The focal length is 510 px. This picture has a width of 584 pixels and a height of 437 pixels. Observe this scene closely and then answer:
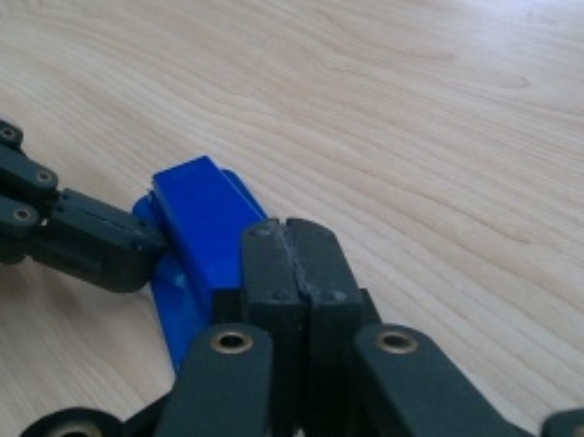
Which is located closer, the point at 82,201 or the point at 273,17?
the point at 82,201

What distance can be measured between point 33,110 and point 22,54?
0.257ft

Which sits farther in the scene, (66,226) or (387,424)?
(66,226)

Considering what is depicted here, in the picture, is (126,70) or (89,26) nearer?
(126,70)

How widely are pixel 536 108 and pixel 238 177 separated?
0.464ft

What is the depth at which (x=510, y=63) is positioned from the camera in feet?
0.899

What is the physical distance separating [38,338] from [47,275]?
3.0 centimetres

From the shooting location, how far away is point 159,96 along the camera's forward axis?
11.08 inches

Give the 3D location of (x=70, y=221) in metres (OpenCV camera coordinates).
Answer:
(-0.072, 0.001, 0.157)

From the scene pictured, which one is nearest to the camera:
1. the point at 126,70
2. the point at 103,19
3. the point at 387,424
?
the point at 387,424

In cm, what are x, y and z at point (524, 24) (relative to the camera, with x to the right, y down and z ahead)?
(12.8, -10.8, 29.9)

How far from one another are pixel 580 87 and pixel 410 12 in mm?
111

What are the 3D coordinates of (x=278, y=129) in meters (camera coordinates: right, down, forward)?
(-0.008, -0.044, 0.252)

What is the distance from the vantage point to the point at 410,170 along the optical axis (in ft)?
0.735

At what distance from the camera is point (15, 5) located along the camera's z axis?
391mm

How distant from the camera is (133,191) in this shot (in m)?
0.228

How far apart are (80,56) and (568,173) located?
0.933 feet

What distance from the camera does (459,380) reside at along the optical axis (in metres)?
0.066

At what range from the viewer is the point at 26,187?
15.9 centimetres

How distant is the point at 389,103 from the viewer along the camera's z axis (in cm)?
25.9

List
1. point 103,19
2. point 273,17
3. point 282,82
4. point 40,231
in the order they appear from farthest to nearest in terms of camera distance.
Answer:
point 103,19 → point 273,17 → point 282,82 → point 40,231

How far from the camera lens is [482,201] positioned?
8.22 inches

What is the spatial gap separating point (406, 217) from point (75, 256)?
0.125 meters
